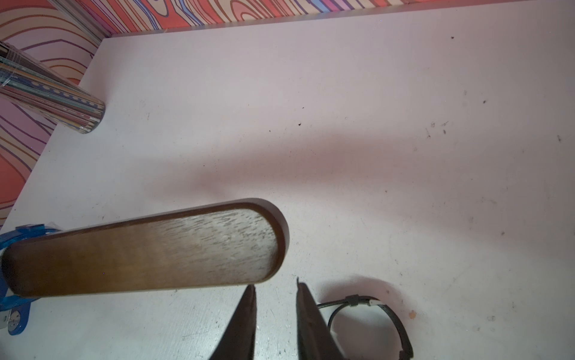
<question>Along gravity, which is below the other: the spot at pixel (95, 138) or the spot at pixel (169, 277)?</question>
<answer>The spot at pixel (95, 138).</answer>
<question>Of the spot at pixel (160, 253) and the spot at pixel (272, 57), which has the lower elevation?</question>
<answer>The spot at pixel (272, 57).</answer>
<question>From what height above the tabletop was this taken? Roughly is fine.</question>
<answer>0.26 meters.</answer>
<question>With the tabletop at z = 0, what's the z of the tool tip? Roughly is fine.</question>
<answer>0.16 meters.</answer>
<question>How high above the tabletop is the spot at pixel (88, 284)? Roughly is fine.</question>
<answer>0.14 meters.</answer>
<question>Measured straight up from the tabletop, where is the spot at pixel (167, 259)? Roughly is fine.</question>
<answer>0.15 meters.</answer>
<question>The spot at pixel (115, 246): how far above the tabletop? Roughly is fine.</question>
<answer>0.15 meters.</answer>
